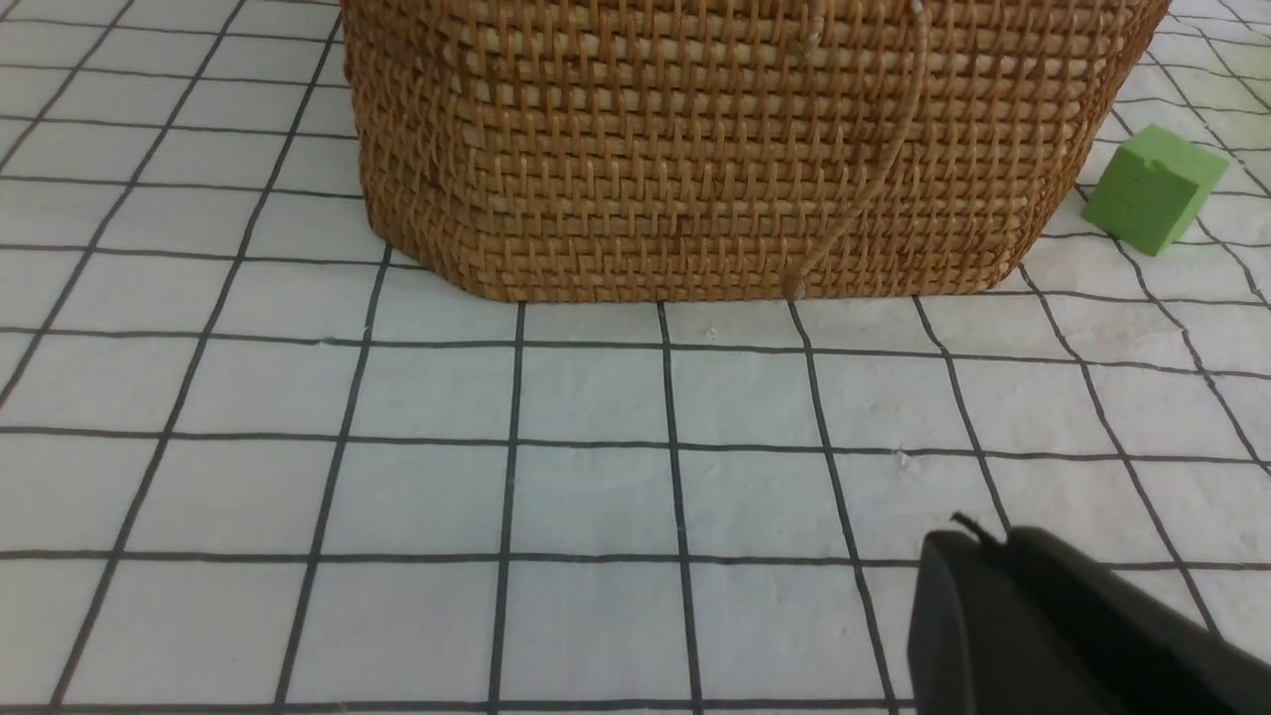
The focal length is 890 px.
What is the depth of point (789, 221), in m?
0.288
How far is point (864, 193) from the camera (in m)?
0.281
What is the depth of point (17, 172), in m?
0.328
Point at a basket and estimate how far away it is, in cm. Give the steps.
Position in the image: (735, 149)
Edge pixels: (359, 151), (1088, 151)
Apparent size = 1088 − 359 = 729 px
Physical size ≈ 23.9 cm
Depth = focal length × physical size / apparent size = 890 × 23.9 / 729 = 29.2 cm
